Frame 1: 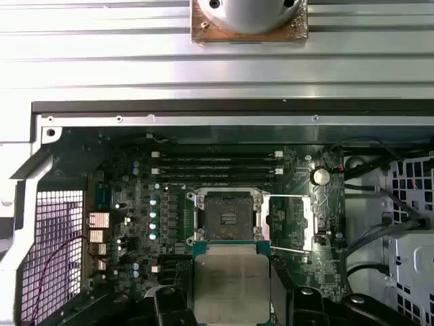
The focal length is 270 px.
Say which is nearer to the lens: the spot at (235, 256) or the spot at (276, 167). spot at (235, 256)
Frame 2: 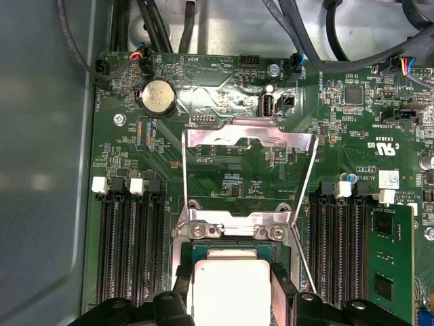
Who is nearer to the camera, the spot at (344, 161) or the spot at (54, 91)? spot at (54, 91)
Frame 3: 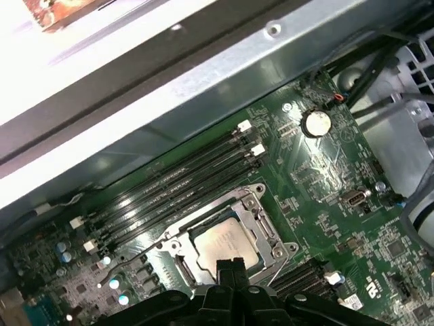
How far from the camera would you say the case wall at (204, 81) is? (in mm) 70
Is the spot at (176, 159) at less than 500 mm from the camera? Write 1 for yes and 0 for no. 1
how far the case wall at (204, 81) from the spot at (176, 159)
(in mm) 151
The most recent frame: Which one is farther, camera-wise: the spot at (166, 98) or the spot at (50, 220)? spot at (50, 220)
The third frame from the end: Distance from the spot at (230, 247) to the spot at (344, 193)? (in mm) 232
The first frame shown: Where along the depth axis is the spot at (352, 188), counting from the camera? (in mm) 343
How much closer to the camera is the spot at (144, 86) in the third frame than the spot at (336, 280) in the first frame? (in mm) 253
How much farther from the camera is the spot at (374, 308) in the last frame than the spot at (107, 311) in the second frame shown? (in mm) 128
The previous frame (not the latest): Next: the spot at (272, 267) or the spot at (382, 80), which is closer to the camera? spot at (272, 267)
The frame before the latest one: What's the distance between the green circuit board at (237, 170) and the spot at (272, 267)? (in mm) 59
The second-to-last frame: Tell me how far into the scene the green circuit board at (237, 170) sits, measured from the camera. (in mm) 165
